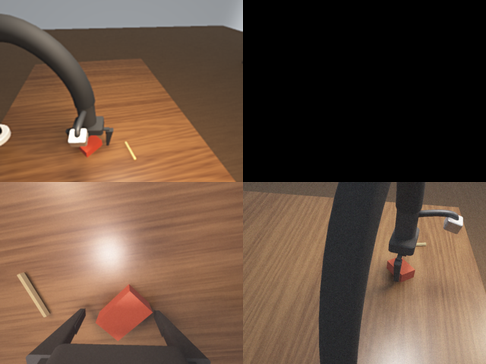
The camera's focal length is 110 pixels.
(1) How far are the block seen at [123, 313] and point [172, 217] from each other in centimetres? Tell me briefly.
Solution: Close to 12.6 centimeters.
(2) What is the distance between the camera and point [172, 217] in centimetres? Tell me briefly.
Solution: It's about 13.2 centimeters away.
(3) please estimate depth for the block seen at [123, 313]
Answer in centimetres. Tell me briefly.
Solution: 13.8 centimeters or so.
(4) Looking at this photo, what's the depth of point [105, 261] in centimetres? Tell me briefly.
Solution: Approximately 14.7 centimeters.
(5) Checking: how far is point [85, 284] from my camera right now in centimetres? Tell me briefly.
Solution: I'd say 15.6 centimeters.
(6) If I'm looking through this camera, how far away is point [210, 311] in centimetres? Tell me briefly.
Solution: Estimated at 16.0 centimeters.
(7) How far is point [43, 259] from where the picture was taken in centimetres? Tell me briefly.
Solution: Approximately 14.9 centimeters.
(8) Find the distance between point [43, 259] and point [105, 261]. Answer in centimetres. Tell me briefly.
Solution: ~8.3 centimeters
